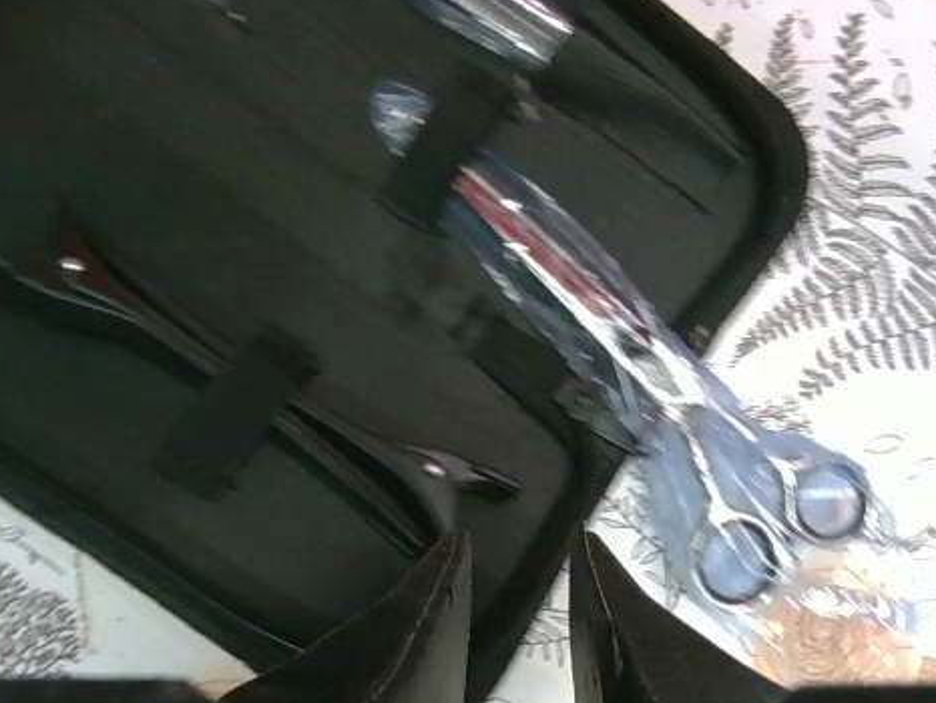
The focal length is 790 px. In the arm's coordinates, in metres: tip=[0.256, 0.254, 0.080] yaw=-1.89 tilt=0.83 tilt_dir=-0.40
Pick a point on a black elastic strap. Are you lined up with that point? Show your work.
Black elastic strap: at (219, 430)
Where the gripper would land, going straight down: (502, 509)
Error right in the image ≈ -0.073 m
Error up in the image ≈ 0.021 m
Image right, in the arm's axes = (cos(yaw), sin(yaw)) = (cos(-1.89), sin(-1.89)) = (-0.314, -0.949)
Image up, in the arm's axes = (-sin(yaw), cos(yaw)) = (0.949, -0.314)
Move = error right × image right + error up × image up = -0.073 × (-0.314, -0.949) + 0.021 × (0.949, -0.314) = (0.043, 0.063) m
Target = tip + move = (0.256, 0.254) + (0.043, 0.063) = (0.299, 0.317) m
Length of the move = √(0.043² + 0.063²) = 0.076 m
Lined up (within 0.02 m)? 0.076 ≥ 0.02, so no
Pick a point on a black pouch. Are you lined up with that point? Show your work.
Black pouch: at (149, 123)
Where the gripper would land, going straight down: (502, 509)
Error right in the image ≈ -0.091 m
Error up in the image ≈ 0.099 m
Image right, in the arm's axes = (cos(yaw), sin(yaw)) = (cos(-1.89), sin(-1.89)) = (-0.314, -0.949)
Image up, in the arm's axes = (-sin(yaw), cos(yaw)) = (0.949, -0.314)
Move = error right × image right + error up × image up = -0.091 × (-0.314, -0.949) + 0.099 × (0.949, -0.314) = (0.123, 0.055) m
Target = tip + move = (0.256, 0.254) + (0.123, 0.055) = (0.379, 0.309) m
Length of the move = √(0.123² + 0.055²) = 0.135 m
Lined up (within 0.02 m)? 0.135 ≥ 0.02, so no
